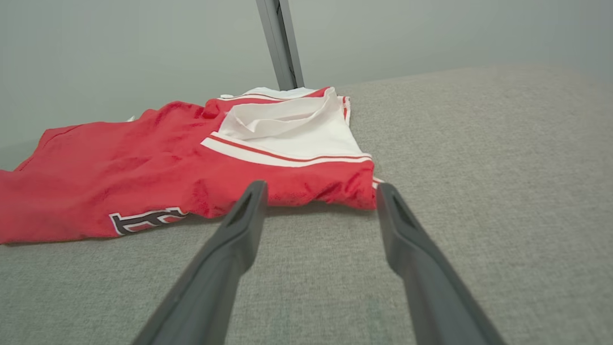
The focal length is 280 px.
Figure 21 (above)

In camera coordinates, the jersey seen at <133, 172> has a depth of 24 centimetres.
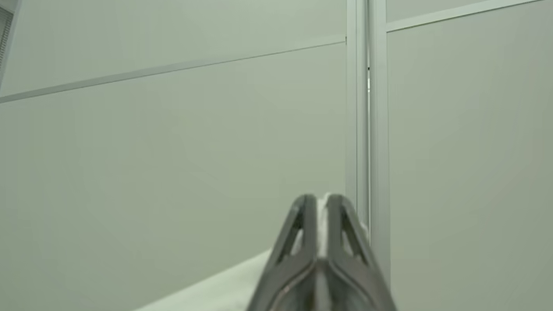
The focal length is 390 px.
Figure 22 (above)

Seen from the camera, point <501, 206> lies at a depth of 45 centimetres.
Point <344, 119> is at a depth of 58 centimetres.
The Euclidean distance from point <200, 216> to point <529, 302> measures 49 centimetres.
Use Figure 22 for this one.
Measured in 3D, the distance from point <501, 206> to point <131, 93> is 68 centimetres.
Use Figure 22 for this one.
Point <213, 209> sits 63 centimetres from the camera.
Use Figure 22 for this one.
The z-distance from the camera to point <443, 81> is 54 centimetres.
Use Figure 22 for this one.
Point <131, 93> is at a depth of 79 centimetres.
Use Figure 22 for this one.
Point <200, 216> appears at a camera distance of 63 centimetres.
